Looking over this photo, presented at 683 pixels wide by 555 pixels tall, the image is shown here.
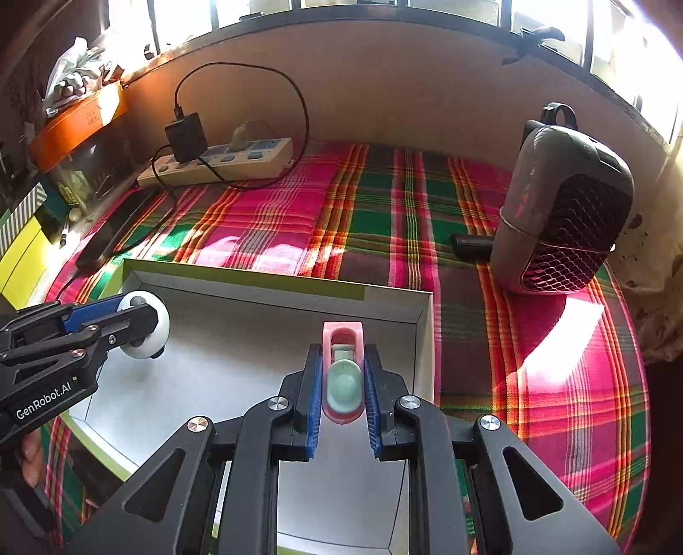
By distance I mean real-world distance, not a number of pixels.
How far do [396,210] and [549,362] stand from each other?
0.631 ft

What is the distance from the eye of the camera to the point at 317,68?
0.880 ft

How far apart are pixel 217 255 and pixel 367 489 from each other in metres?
0.21

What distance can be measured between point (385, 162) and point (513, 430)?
0.32 m

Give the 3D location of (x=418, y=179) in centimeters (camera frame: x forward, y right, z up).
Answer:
(28.2, 9.2, 12.6)

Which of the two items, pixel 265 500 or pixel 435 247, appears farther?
pixel 435 247

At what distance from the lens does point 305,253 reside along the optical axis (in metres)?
0.21

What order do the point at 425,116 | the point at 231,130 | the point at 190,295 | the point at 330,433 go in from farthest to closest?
1. the point at 231,130
2. the point at 425,116
3. the point at 190,295
4. the point at 330,433

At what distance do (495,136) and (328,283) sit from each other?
13.36 inches

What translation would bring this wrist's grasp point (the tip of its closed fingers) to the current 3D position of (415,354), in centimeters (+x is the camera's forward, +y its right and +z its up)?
(2.2, 4.5, -0.5)

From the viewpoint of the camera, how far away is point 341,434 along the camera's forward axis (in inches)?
5.01

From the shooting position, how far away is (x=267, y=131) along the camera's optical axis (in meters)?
0.34

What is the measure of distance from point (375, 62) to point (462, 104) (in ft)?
0.42

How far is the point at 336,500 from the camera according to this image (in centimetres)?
10.5

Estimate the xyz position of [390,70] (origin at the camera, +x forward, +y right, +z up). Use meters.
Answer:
(0.252, 0.066, 0.283)

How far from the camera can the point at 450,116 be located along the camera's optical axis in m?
0.28

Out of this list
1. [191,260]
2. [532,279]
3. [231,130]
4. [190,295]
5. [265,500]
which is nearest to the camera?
[265,500]

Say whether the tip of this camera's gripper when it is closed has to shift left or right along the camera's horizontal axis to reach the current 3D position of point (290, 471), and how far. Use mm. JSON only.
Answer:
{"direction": "left", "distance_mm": 28}

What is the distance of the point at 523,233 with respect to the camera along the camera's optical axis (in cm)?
13.6

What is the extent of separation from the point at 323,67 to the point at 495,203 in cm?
28.7

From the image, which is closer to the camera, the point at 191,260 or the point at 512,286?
the point at 512,286

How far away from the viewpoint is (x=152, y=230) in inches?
9.64

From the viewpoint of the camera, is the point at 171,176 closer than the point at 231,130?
Yes

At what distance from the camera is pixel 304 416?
0.07 m

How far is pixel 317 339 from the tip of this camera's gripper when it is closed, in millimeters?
36

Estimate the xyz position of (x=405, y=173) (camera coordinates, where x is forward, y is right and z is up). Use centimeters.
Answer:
(28.9, 7.9, 13.5)

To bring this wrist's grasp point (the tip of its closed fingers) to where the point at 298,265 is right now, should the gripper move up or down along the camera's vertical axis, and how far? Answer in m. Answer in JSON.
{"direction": "up", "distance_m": 0.053}
